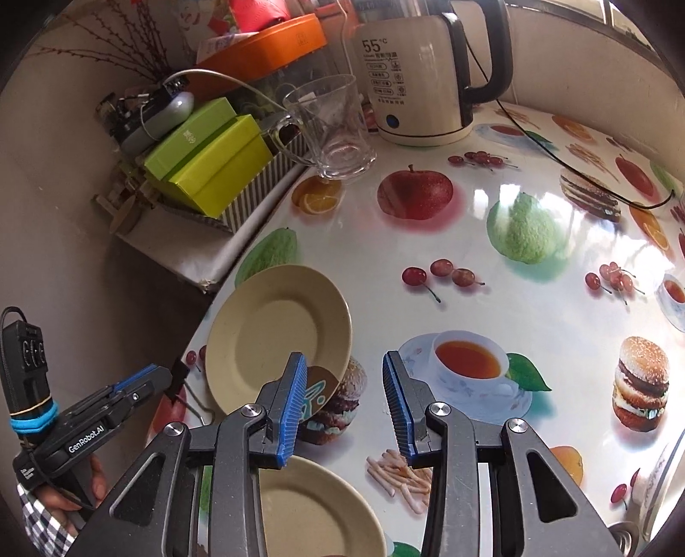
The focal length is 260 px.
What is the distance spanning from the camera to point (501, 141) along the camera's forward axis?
26.3cm

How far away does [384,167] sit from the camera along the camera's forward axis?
29.4 cm

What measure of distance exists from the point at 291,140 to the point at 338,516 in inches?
18.89

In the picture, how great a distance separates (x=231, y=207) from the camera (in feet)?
1.015

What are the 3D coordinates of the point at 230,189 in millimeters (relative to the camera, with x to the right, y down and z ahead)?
(-163, -149, 340)

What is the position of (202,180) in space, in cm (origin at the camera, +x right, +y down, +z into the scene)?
(-18.9, -14.9, 29.6)

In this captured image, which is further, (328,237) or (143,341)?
(143,341)

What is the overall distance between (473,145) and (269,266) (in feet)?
0.977

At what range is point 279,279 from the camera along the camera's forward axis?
243 millimetres

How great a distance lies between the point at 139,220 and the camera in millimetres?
549

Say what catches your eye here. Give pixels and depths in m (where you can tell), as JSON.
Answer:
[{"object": "glass mug", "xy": [335, 127]}, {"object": "white kettle", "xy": [415, 73], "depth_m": 0.210}, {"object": "black cable", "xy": [577, 172]}]

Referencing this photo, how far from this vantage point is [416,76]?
21.3cm

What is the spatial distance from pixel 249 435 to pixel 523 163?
0.358m

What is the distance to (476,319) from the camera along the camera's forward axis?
0.184m

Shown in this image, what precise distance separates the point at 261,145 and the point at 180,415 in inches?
15.11

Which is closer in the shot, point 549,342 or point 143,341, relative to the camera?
point 549,342

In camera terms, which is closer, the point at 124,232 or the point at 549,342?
the point at 549,342

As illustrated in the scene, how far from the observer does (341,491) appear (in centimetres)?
14.5
